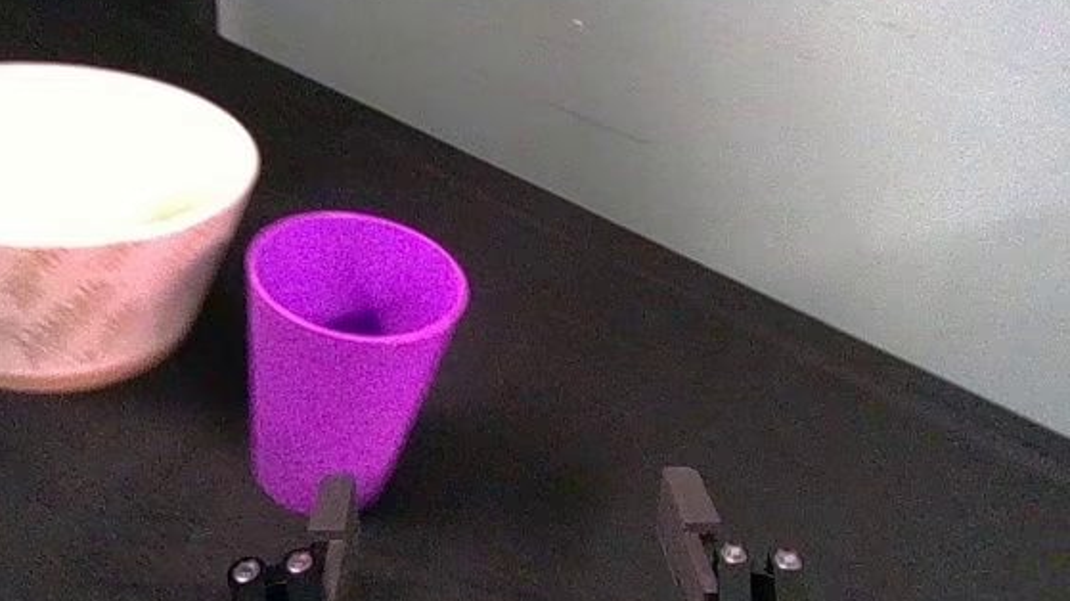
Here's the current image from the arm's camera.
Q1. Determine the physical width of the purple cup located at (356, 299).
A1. Roughly 5.7cm.

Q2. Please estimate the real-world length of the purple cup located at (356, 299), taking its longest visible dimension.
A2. Probably 9.6cm.

